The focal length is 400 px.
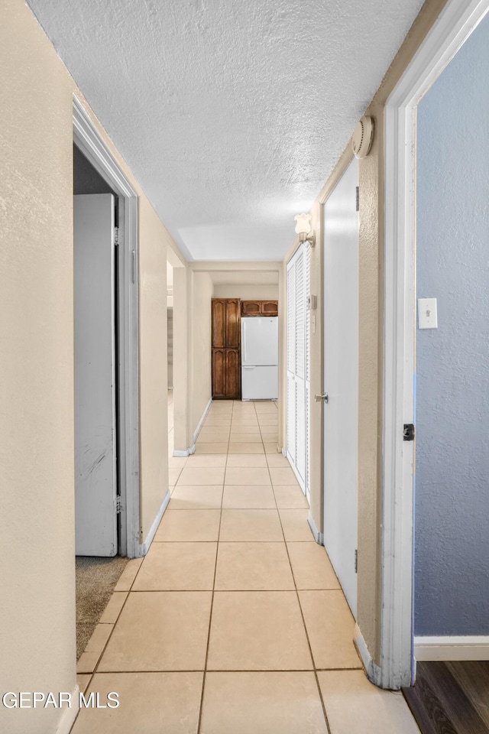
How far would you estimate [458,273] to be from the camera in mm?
1451

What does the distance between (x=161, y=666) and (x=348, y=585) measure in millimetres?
882

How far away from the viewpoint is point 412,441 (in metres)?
1.34

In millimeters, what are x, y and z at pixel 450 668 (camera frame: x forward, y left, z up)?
(1464, -755, -1105)

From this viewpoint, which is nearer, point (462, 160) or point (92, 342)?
point (462, 160)

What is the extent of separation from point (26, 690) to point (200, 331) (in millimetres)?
5241

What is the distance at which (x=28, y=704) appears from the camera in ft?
3.37

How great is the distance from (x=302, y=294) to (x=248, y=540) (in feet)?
6.10

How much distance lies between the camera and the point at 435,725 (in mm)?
1243

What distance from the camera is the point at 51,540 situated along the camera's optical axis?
1.17 meters

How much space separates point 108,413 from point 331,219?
1.64 m

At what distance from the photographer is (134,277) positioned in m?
2.25

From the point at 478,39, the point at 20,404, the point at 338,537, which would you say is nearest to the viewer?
the point at 20,404

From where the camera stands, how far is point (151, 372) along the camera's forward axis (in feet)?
8.45

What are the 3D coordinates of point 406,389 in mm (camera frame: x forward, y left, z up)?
(1323, -536, -75)

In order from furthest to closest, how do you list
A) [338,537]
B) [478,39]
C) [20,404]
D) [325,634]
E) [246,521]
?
[246,521], [338,537], [325,634], [478,39], [20,404]

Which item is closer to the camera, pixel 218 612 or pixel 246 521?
pixel 218 612

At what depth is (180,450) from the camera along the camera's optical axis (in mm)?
4297

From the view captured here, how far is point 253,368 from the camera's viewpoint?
7.93 metres

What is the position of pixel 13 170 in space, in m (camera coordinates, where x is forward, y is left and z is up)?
(0.97, 0.56, 0.47)

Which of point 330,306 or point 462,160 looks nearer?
point 462,160

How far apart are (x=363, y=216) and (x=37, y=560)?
1.58m

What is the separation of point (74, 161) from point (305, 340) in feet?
6.34
